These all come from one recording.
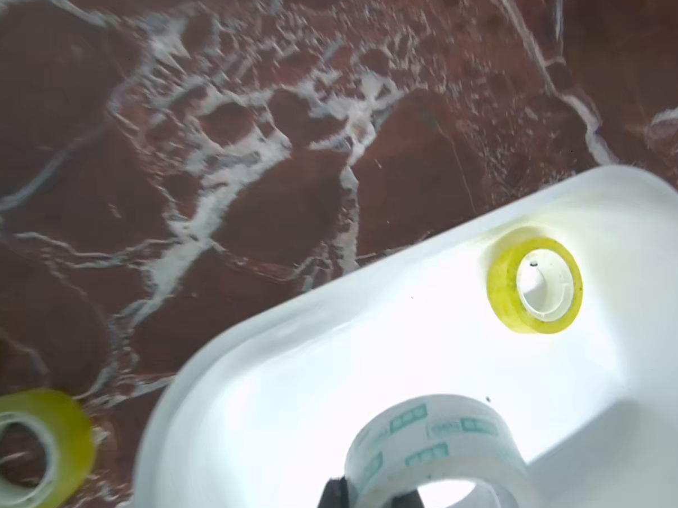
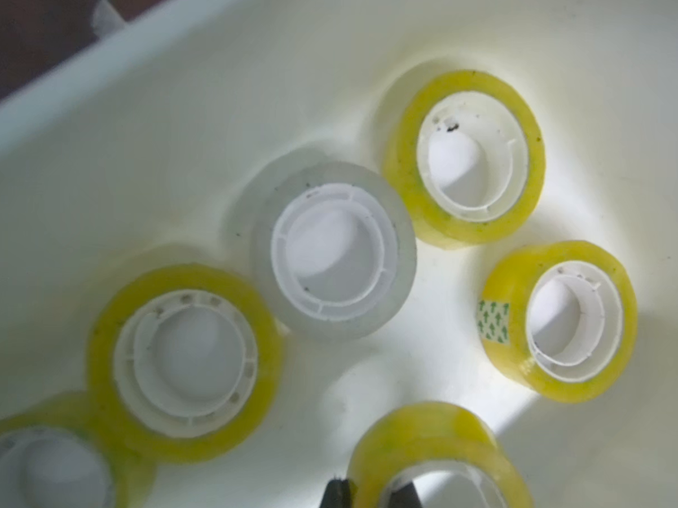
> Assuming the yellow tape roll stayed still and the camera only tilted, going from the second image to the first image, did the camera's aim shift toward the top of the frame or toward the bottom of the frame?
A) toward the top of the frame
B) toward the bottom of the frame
A
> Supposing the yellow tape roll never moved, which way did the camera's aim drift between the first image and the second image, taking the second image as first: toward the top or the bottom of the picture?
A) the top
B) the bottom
A
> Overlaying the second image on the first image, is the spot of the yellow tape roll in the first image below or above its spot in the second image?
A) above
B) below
B
